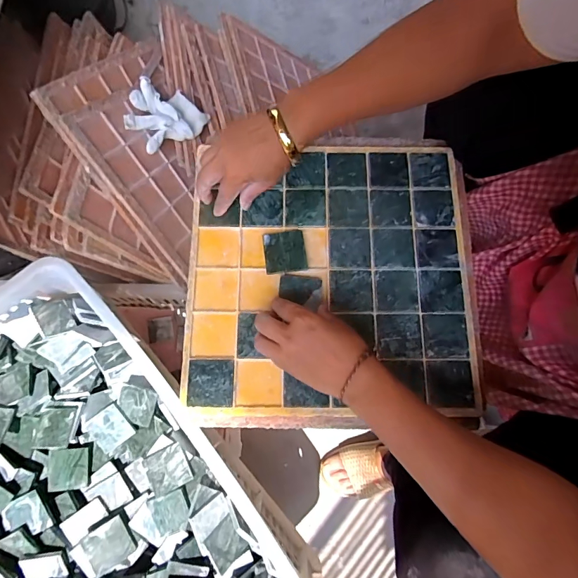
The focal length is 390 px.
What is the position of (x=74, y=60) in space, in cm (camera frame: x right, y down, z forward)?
(-31.9, -34.1, 58.3)

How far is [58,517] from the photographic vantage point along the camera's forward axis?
48.1 centimetres

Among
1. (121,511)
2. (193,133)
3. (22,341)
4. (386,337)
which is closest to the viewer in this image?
(386,337)

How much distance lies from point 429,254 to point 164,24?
60.0cm

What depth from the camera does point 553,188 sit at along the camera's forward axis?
0.420 m

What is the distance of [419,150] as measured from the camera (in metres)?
0.496

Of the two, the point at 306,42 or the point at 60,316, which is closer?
the point at 60,316

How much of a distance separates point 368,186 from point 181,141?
0.320m

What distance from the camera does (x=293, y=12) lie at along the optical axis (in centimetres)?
101.5

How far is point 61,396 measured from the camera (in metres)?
0.533

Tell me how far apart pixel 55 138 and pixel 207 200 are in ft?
0.823

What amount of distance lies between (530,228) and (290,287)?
289mm

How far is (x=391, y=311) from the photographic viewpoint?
0.449 meters

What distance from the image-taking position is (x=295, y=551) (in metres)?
0.553

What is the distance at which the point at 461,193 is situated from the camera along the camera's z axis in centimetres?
50.7

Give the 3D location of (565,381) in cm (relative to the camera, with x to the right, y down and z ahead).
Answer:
(27.5, 9.2, 38.9)

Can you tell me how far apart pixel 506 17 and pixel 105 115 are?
1.590 feet

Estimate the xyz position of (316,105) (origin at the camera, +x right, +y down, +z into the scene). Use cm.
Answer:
(2.7, -17.6, 37.5)

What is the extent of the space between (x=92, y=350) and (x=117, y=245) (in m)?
0.154

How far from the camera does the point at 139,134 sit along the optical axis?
580 mm

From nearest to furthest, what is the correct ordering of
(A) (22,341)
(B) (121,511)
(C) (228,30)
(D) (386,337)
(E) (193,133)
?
(D) (386,337)
(B) (121,511)
(A) (22,341)
(E) (193,133)
(C) (228,30)

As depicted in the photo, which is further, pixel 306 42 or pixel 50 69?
pixel 306 42

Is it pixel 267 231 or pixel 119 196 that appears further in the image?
pixel 119 196
